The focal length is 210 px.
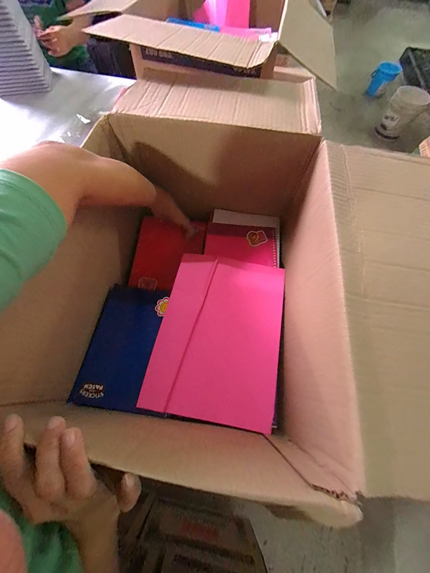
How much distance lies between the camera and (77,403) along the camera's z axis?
31.0 cm

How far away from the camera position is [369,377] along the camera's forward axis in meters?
0.190

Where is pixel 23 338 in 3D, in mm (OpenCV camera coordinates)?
(-213, 58, 233)

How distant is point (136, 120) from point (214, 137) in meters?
0.125

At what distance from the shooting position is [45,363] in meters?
0.264

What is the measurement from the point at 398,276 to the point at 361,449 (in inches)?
7.15

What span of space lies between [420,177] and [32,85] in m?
1.259

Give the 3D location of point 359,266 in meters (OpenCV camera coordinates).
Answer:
(0.161, -0.022, 0.235)

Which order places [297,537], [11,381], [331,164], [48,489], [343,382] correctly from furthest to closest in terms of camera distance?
[297,537] → [331,164] → [11,381] → [343,382] → [48,489]

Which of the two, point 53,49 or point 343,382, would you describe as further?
point 53,49

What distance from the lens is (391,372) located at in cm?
19.9

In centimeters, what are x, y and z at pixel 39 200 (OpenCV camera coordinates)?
(-14.6, -7.2, 17.5)

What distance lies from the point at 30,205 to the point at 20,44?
3.499 feet

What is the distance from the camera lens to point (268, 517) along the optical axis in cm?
101.8

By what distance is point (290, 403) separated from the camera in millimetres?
306

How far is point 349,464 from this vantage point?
6.85 inches

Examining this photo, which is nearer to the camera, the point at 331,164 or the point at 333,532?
the point at 331,164

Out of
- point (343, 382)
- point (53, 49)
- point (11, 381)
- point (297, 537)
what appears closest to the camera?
point (343, 382)

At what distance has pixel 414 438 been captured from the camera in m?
0.183

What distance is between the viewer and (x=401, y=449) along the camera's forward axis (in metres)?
0.176

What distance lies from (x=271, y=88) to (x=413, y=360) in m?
0.468

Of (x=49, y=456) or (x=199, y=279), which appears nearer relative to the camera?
(x=49, y=456)

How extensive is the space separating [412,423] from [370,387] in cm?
4.8
